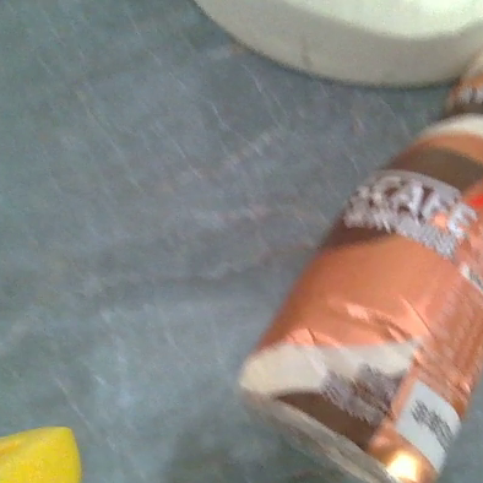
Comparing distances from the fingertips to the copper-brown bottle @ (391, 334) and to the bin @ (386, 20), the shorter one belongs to the copper-brown bottle.
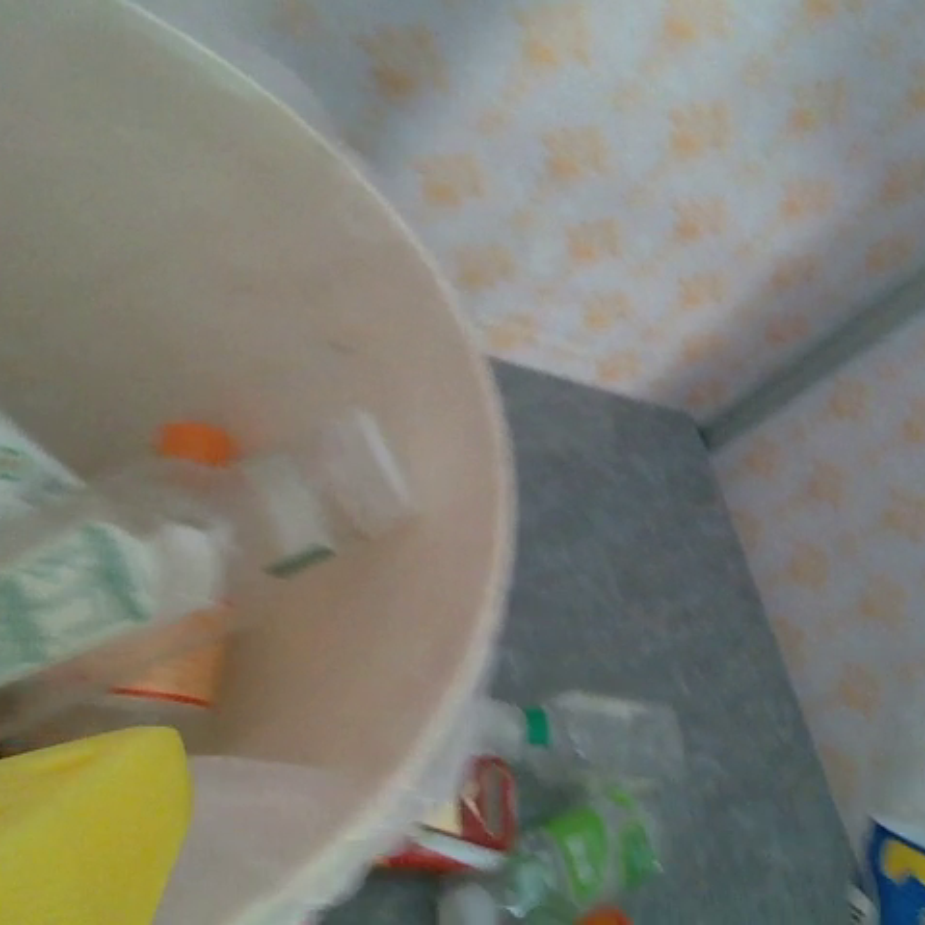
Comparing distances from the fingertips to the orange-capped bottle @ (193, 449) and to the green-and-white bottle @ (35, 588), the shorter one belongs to the green-and-white bottle.
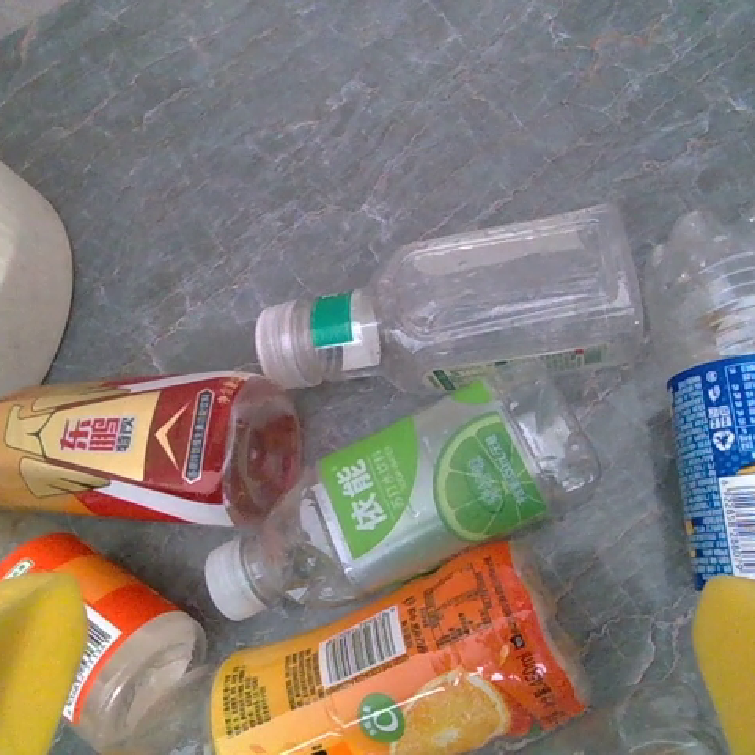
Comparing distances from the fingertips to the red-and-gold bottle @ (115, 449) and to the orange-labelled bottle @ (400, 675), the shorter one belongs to the orange-labelled bottle.
